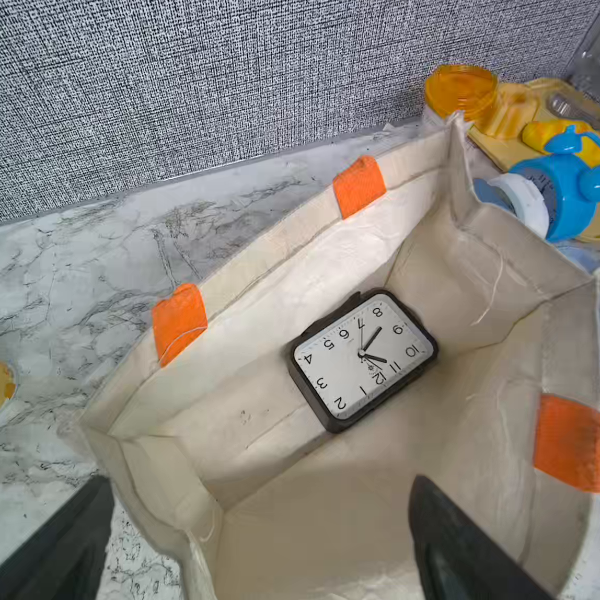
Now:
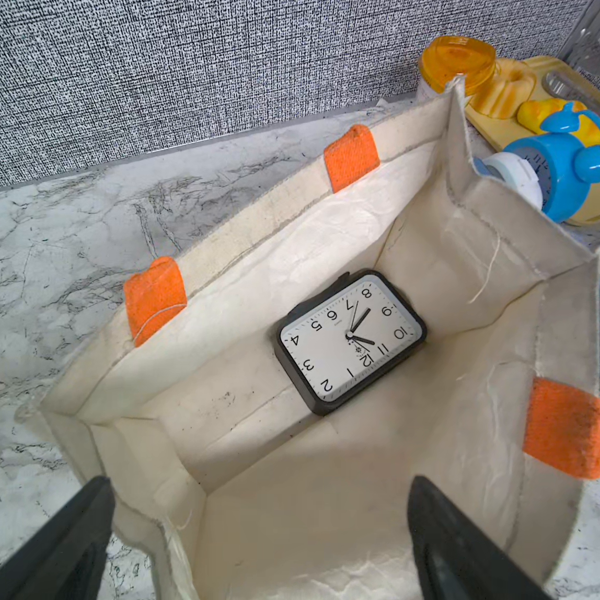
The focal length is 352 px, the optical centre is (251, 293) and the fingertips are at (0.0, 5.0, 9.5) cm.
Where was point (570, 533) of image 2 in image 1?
[581, 546]
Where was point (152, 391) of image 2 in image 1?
[174, 409]
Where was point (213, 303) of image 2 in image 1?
[231, 325]
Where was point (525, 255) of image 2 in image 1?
[527, 277]
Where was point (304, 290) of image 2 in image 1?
[316, 311]
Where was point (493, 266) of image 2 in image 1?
[498, 287]
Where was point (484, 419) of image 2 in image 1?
[494, 436]
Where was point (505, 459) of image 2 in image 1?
[516, 475]
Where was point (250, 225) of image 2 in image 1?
[265, 251]
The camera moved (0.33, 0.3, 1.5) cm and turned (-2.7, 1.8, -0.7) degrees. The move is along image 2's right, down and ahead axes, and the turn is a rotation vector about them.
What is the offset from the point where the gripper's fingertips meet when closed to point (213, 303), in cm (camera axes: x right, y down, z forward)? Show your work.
Same point in image 1: (231, 325)
Lens distortion: small
Corrected for the turn = (231, 325) rotated by (2.7, -1.8, 0.7) degrees = (220, 308)
Disparity in x = 220 - 213 = 7 px, too small to triangulate
Depth by eye ~ 22.4 cm
Right of the camera = (x - centre x) * depth / focal length = (213 - 251) * 22.4 / 352 = -2.4 cm
Down from the camera = (y - centre y) * depth / focal length = (303 - 293) * 22.4 / 352 = 0.6 cm
Offset = (right, down, depth) - fingertips = (-2.4, 0.6, 22.4) - (0.0, 5.0, 9.5) = (-2.4, -4.4, 12.9) cm
Is that point where the fingertips would close? no
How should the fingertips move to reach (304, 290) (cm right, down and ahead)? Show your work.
Same point in image 1: (316, 311)
Lens distortion: small
Corrected for the turn = (316, 311) rotated by (2.7, -1.8, 0.7) degrees = (304, 295)
Disparity in y = 295 - 290 = 5 px, too small to triangulate
Depth by eye ~ 27.1 cm
Right of the camera = (x - centre x) * depth / focal length = (304 - 251) * 27.1 / 352 = 4.1 cm
Down from the camera = (y - centre y) * depth / focal length = (290 - 293) * 27.1 / 352 = -0.2 cm
Offset = (right, down, depth) - fingertips = (4.1, -0.2, 27.1) - (0.0, 5.0, 9.5) = (4.1, -5.2, 17.6) cm
Is that point where the fingertips would close? no
